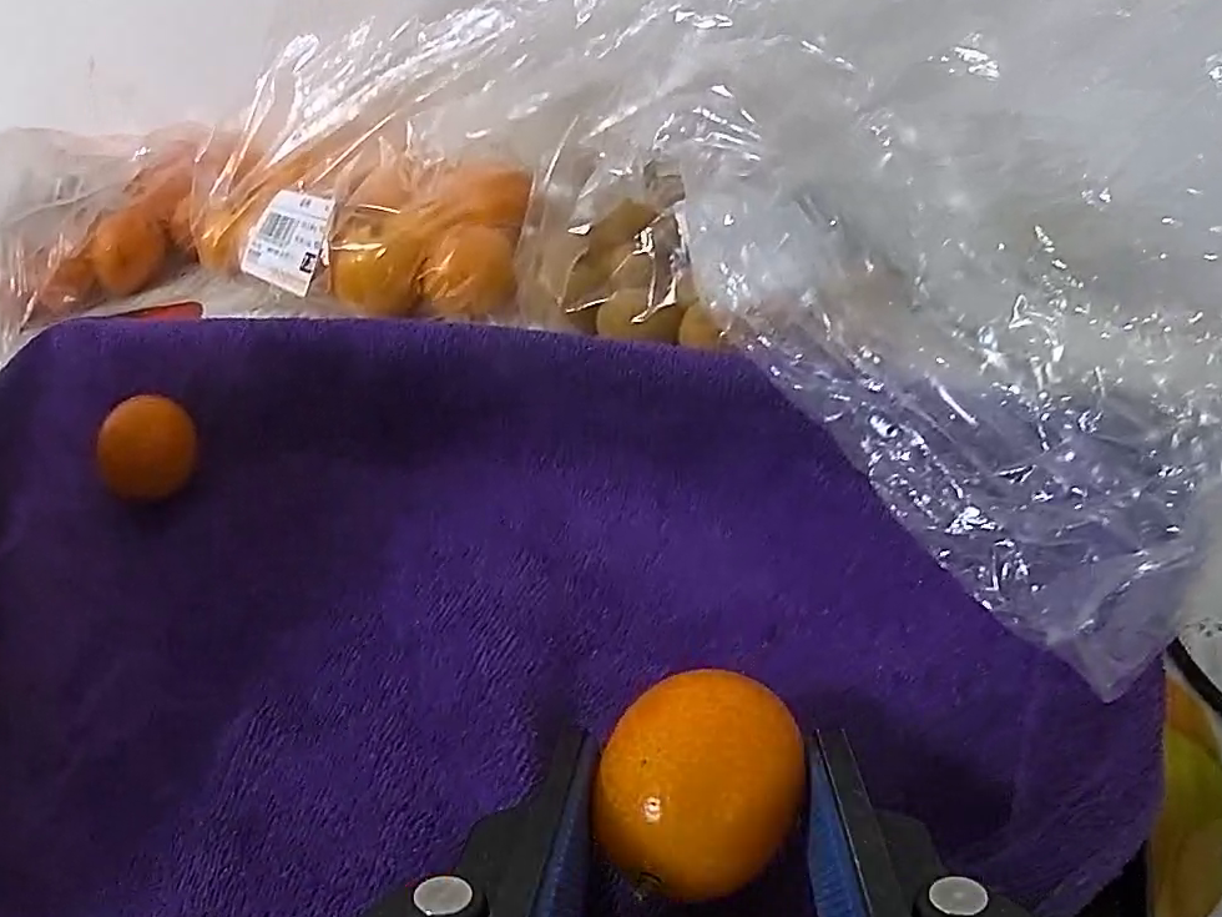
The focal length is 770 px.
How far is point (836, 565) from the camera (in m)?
0.161
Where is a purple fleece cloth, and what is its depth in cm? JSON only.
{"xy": [258, 695], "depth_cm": 14.5}
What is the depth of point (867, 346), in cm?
16.1
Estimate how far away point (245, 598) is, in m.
0.162
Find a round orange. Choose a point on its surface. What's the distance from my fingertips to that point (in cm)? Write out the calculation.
Where the fingertips would meet: pixel (704, 768), depth ~ 12.9 cm
Round orange: pixel (701, 779), depth ~ 10.4 cm
Ahead = object depth - fingertip depth = 10.4 - 12.9 = -2.5 cm
Right of the fingertips ~ -0.1 cm
Down from the fingertips ~ -0.6 cm
Total distance = sqrt(ahead**2 + right**2 + down**2) = sqrt((-2.5)**2 + (-0.1)**2 + (-0.6)**2) = 2.6 cm
